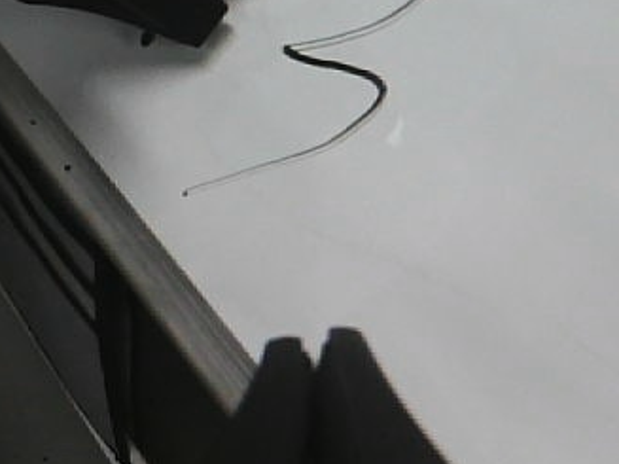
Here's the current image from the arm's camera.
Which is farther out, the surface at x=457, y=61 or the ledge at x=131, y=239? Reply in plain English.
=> As for the surface at x=457, y=61 and the ledge at x=131, y=239, the farther away is the ledge at x=131, y=239.
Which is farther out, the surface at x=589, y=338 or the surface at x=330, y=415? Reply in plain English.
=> As for the surface at x=589, y=338 and the surface at x=330, y=415, the farther away is the surface at x=589, y=338.
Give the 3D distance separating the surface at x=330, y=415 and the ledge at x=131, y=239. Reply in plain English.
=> Going straight from the surface at x=330, y=415 to the ledge at x=131, y=239 covers 285 mm.
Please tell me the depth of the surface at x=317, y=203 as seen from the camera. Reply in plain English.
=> The range from the camera to the surface at x=317, y=203 is 328 mm.
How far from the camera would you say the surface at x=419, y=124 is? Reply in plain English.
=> The estimated depth of the surface at x=419, y=124 from the camera is 311 mm.
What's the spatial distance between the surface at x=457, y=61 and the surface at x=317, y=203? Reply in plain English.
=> A string stretched from the surface at x=457, y=61 to the surface at x=317, y=203 would measure 70 mm.
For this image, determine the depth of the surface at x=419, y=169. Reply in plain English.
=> The surface at x=419, y=169 appears at a camera distance of 309 mm.
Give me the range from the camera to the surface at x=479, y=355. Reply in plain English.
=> Looking through the camera, the surface at x=479, y=355 is about 290 mm away.
